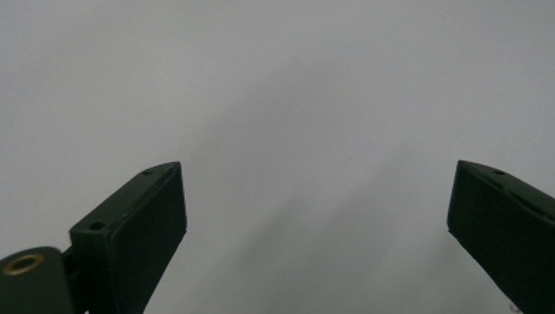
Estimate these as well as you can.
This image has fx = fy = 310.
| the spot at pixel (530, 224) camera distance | 6.6 centimetres |
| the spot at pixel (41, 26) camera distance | 24.6 centimetres |
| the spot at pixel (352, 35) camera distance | 17.5 centimetres |
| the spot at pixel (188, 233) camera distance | 14.4 centimetres |
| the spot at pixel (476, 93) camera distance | 14.4 centimetres |
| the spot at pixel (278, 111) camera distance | 16.3 centimetres |
